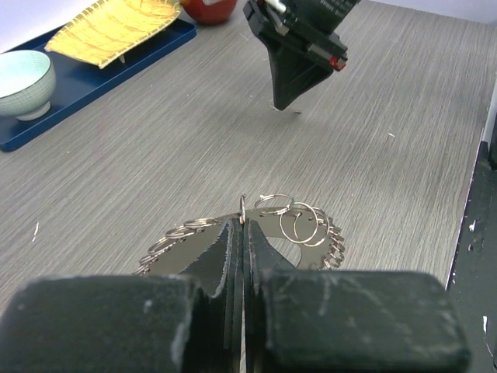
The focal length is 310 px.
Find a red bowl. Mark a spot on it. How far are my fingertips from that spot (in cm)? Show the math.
Where the fingertips would meet: at (242, 225), depth ≈ 14.9 cm
Red bowl: at (216, 13), depth ≈ 52.0 cm
Forward = object depth - fingertip depth = 52.0 - 14.9 = 37.1 cm
Right of the fingertips ≈ -5.3 cm
Down from the fingertips ≈ -31.8 cm
Total distance = √(forward² + right² + down²) = √(37.1² + (-5.3)² + (-31.8)²) = 49.2 cm
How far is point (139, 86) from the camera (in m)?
0.455
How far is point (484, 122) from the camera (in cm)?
38.4
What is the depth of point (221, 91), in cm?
44.0
